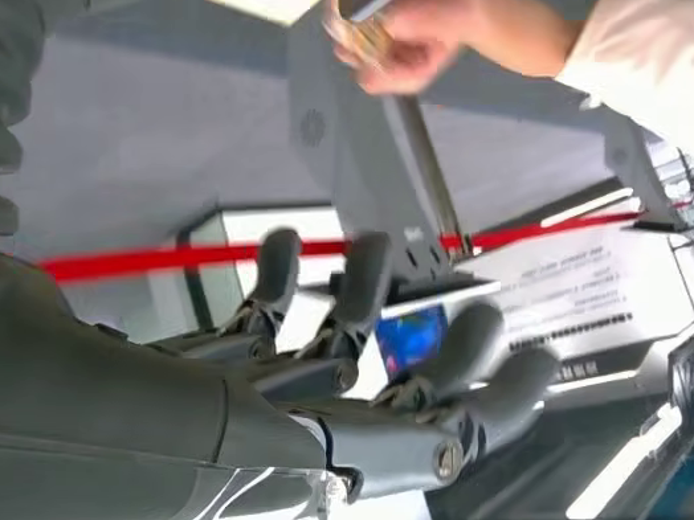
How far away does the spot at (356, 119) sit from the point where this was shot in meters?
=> 1.49
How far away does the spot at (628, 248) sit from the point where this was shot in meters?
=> 5.91
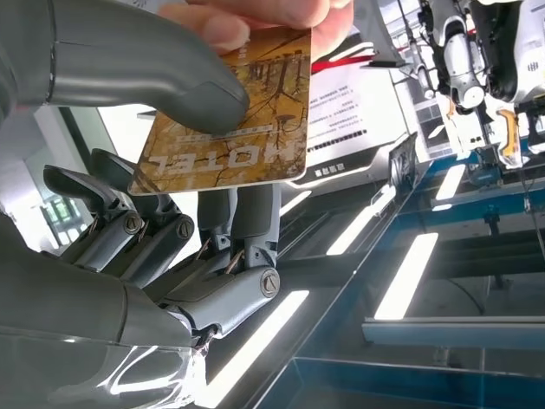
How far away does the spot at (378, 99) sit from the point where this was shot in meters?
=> 6.20
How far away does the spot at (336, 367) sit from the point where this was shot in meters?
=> 2.16
